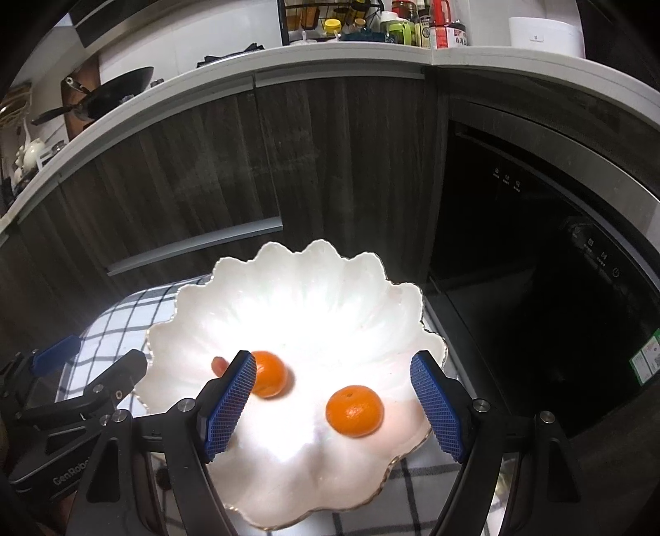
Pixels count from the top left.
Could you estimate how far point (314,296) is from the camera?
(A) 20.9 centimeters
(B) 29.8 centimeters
B
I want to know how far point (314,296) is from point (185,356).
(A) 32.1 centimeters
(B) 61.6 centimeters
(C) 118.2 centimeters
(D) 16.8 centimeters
D
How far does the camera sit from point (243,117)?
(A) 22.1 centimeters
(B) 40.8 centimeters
B
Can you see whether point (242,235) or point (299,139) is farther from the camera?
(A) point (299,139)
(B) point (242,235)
B
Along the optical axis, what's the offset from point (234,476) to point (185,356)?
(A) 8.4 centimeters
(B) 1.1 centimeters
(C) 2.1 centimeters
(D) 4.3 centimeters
A
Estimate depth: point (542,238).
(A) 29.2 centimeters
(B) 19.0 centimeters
A
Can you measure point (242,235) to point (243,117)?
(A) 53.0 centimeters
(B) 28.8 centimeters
B
